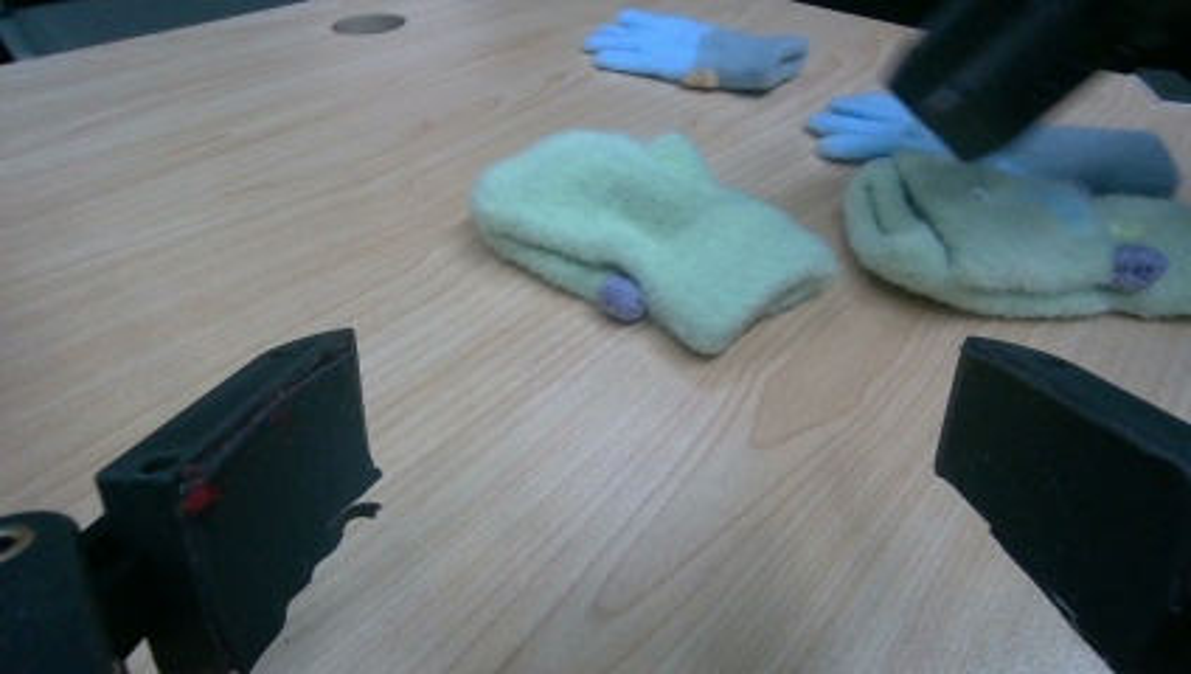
Can you tell me which is farther away, the green mitten located at (1009, 245) or the blue glove located at (667, 49)? Answer: blue glove
Does the soft pale-green fleece mitten located at (605, 209) measure wider than 0.2 m across? Write 1 for yes and 0 for no. Answer: 0
Estimate the distance that separates the soft pale-green fleece mitten located at (605, 209) and the green mitten located at (1009, 245). (Unit: metres) Number only. Answer: 0.125
